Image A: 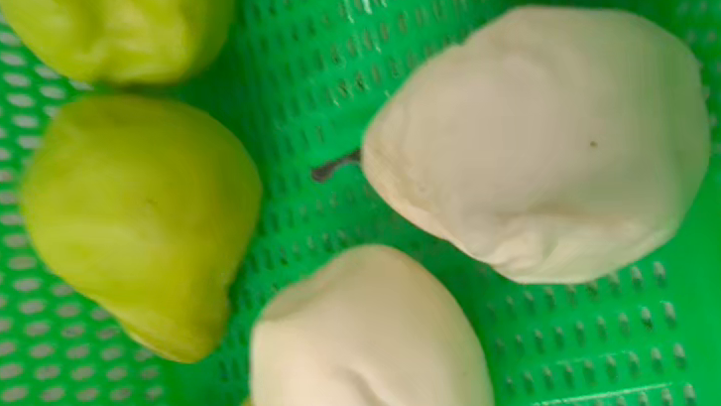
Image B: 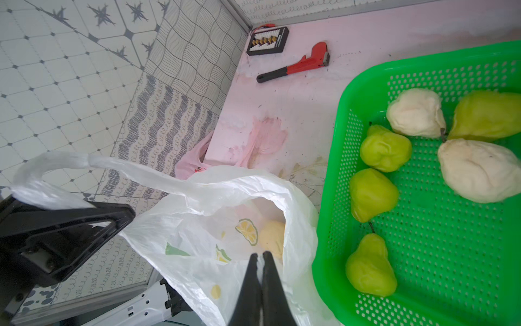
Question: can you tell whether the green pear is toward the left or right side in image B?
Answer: Right

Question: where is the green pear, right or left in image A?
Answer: Left

